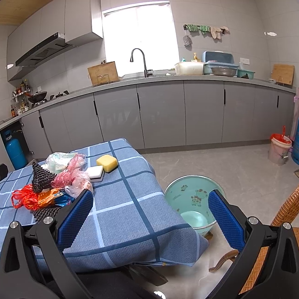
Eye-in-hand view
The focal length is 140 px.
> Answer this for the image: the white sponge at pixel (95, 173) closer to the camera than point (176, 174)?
Yes.
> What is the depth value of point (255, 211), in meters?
~0.692 m.
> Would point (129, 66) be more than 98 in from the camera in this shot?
No.
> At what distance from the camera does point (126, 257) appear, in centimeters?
~22.0 cm.
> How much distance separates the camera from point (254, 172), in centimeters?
~101.7 cm.
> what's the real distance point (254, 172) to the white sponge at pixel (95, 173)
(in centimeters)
~126.9 cm.
